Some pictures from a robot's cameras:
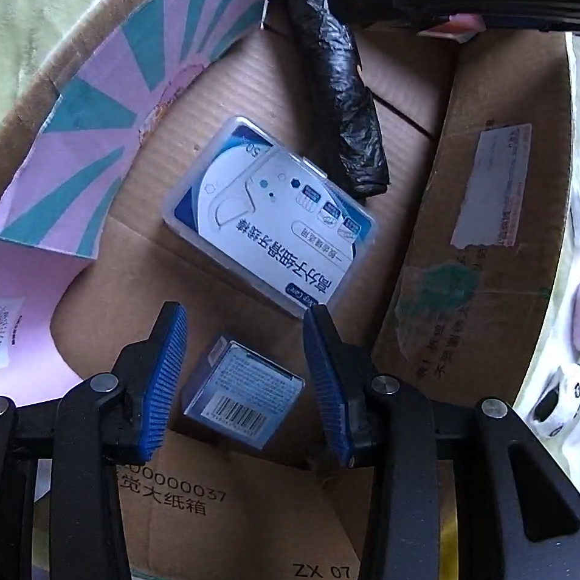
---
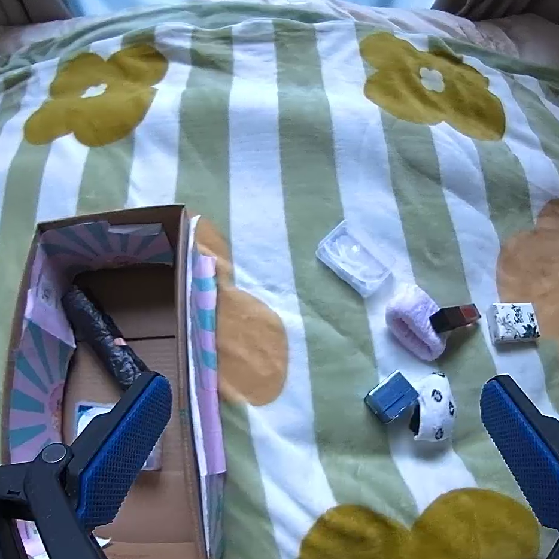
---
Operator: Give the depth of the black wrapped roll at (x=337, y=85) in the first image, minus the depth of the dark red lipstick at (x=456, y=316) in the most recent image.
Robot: -18 centimetres
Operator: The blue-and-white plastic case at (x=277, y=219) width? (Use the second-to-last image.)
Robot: around 8 centimetres
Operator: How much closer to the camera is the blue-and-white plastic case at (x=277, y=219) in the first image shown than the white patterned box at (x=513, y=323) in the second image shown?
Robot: 23 centimetres
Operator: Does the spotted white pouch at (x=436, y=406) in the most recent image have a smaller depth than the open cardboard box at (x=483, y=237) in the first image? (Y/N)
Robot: N
